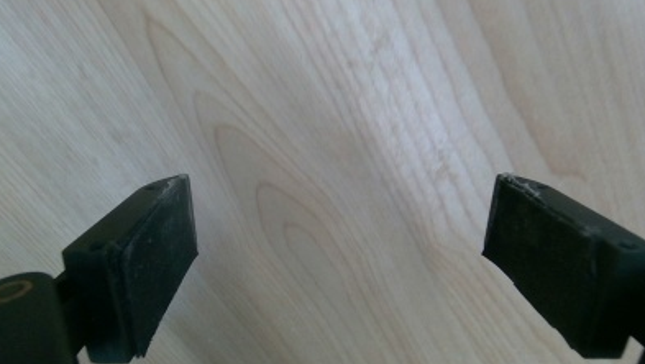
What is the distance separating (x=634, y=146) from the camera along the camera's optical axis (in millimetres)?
159

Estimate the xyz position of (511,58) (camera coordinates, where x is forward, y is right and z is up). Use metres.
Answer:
(0.146, 0.077, 0.051)

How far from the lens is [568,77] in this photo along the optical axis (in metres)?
0.15

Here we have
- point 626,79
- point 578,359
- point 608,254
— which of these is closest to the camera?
point 608,254

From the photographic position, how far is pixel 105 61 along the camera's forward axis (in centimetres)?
13.3

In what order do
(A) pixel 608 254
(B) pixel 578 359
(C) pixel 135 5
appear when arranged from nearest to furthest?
(A) pixel 608 254 → (C) pixel 135 5 → (B) pixel 578 359

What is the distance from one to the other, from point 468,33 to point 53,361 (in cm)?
15.7

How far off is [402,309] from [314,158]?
0.280 ft

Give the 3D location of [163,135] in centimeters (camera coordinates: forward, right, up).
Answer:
(14.2, -6.4, 1.9)

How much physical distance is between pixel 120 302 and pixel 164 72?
0.10 metres

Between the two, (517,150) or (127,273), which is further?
(517,150)

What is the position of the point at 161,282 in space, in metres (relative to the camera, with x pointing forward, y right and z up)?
(0.076, -0.034, -0.022)

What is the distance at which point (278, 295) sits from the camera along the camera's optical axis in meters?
0.17

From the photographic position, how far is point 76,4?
12.8cm

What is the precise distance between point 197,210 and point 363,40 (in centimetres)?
9.8

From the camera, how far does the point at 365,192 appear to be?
15.5 centimetres

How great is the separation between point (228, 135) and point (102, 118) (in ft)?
0.16

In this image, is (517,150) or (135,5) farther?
(517,150)

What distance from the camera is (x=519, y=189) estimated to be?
0.08 meters

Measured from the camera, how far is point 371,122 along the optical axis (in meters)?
0.15

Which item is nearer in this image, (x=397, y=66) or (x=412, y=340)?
(x=397, y=66)

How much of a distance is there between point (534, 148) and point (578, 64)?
38mm

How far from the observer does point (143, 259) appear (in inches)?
2.72
